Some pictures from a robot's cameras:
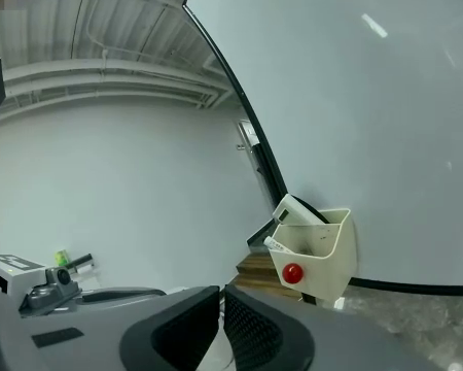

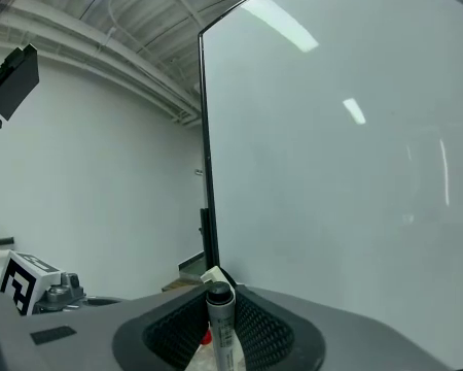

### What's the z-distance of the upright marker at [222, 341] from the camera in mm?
It's 77 millimetres away.

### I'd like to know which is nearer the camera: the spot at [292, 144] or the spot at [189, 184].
The spot at [292, 144] is nearer.

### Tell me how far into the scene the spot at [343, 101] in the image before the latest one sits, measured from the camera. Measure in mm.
Maybe 192 millimetres.

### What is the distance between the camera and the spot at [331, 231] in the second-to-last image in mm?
Somewhere near 209 millimetres.

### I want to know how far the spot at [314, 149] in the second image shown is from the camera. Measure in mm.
Maybe 222 millimetres.

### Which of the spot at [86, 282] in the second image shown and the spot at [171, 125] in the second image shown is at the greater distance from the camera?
The spot at [171, 125] in the second image shown is further.

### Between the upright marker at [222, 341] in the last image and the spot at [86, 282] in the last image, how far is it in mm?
I'd say 1524 millimetres.

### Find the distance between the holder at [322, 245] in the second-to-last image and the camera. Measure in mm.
Roughly 222 millimetres from the viewpoint.

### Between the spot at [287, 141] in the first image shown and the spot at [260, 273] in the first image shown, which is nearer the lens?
Pretty sure it's the spot at [287, 141] in the first image shown.

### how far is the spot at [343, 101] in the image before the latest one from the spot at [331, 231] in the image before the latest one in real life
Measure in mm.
That's roughly 192 millimetres.

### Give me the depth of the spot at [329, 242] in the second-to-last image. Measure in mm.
Depth: 212 millimetres.

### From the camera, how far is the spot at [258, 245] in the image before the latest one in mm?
About 2004 millimetres from the camera.

